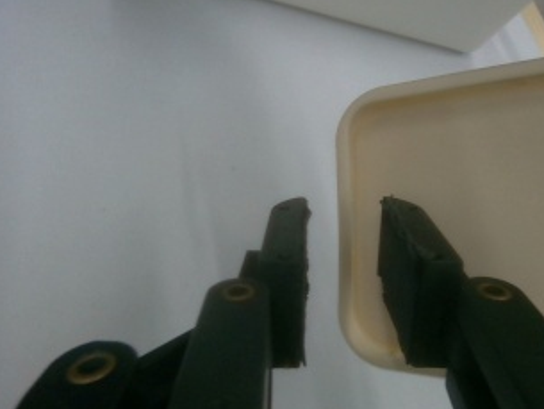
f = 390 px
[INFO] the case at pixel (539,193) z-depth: 85 millimetres
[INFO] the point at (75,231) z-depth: 175 millimetres
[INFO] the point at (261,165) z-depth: 218 millimetres
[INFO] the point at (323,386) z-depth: 178 millimetres
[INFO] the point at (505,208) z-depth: 88 millimetres
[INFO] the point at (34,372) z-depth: 150 millimetres
